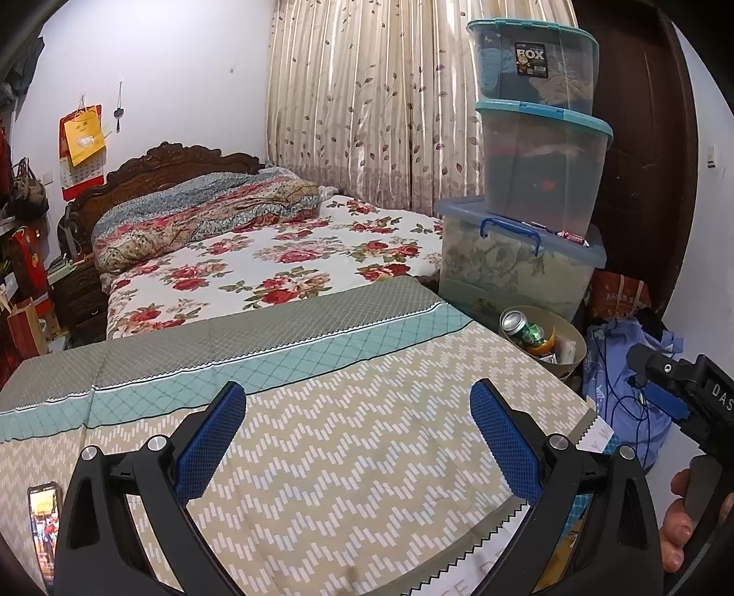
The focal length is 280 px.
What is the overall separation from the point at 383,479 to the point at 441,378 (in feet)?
0.595

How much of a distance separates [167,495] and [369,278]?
2.605 feet

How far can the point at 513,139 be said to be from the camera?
519 millimetres

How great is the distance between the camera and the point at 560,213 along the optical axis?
1.724 ft

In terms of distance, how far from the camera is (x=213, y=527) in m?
0.178

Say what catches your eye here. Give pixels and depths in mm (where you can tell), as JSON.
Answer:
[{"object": "curtain", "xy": [367, 101], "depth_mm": 1358}, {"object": "phone", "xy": [44, 527]}]

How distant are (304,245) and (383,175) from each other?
754 millimetres

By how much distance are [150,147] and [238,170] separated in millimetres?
819

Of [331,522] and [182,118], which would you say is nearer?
[331,522]

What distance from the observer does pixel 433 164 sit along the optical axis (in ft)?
4.178

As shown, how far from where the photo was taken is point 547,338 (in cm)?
55.0

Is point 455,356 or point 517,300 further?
point 517,300

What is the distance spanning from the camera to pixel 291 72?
5.271 feet

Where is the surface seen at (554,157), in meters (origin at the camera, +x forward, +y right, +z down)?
(0.472, 0.454, -0.353)

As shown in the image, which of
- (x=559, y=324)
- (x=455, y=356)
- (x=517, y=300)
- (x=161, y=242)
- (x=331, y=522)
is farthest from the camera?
(x=161, y=242)

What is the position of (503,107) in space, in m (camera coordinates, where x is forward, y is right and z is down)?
(0.478, 0.343, -0.482)

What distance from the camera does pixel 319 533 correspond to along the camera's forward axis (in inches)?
7.55

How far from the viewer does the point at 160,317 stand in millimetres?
621
